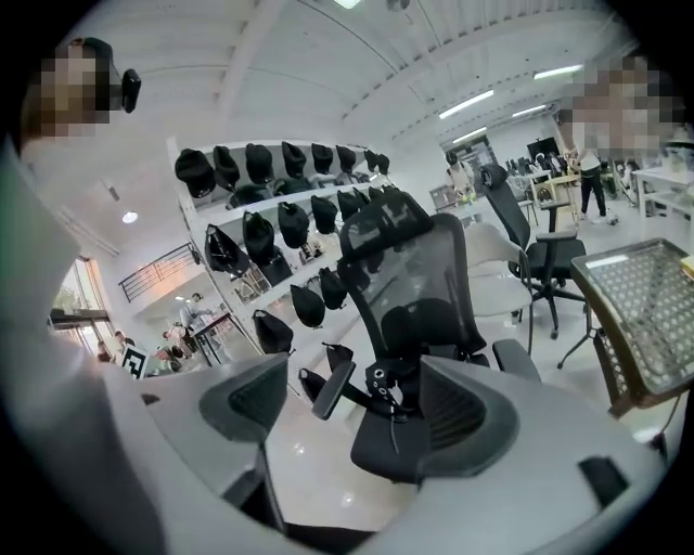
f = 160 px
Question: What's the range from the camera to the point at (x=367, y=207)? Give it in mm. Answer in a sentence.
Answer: Along the camera's viewing axis, the point at (x=367, y=207) is 611mm out.

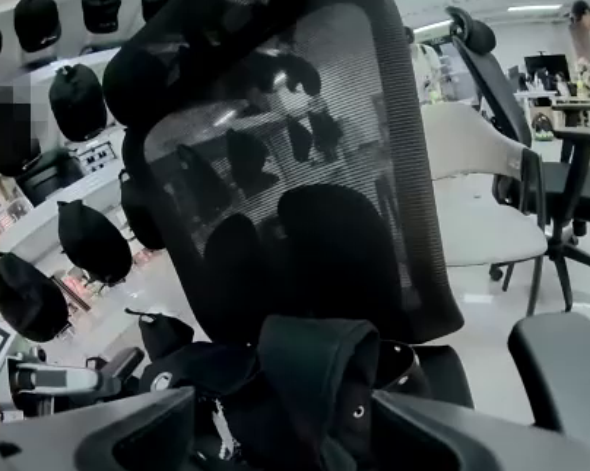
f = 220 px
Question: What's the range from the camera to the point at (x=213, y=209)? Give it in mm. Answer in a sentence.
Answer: Along the camera's viewing axis, the point at (x=213, y=209) is 351mm out.

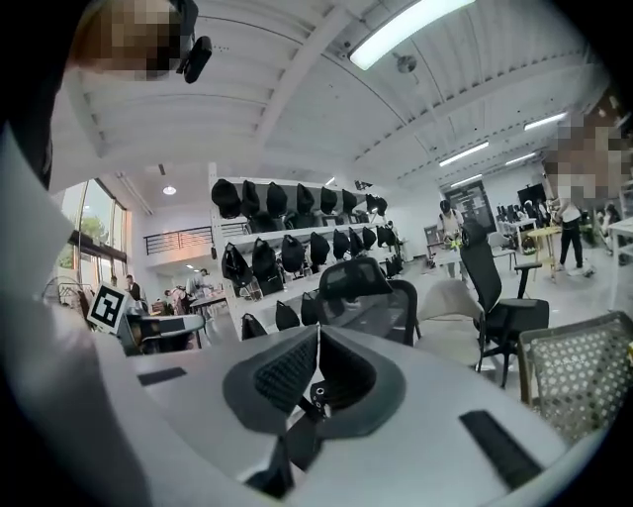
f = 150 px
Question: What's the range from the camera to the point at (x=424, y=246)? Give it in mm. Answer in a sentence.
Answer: Along the camera's viewing axis, the point at (x=424, y=246) is 4590mm out.

